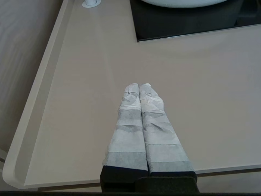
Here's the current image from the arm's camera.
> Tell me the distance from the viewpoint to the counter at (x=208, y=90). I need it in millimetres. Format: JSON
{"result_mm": 300}
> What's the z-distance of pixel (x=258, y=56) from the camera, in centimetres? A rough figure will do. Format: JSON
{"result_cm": 33}
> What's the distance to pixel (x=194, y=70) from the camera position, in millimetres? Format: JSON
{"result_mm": 327}
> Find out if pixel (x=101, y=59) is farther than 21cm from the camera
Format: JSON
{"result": true}
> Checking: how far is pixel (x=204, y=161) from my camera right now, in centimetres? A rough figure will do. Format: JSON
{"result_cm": 24}
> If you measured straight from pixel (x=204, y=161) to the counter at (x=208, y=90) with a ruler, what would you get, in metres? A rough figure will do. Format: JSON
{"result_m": 0.12}
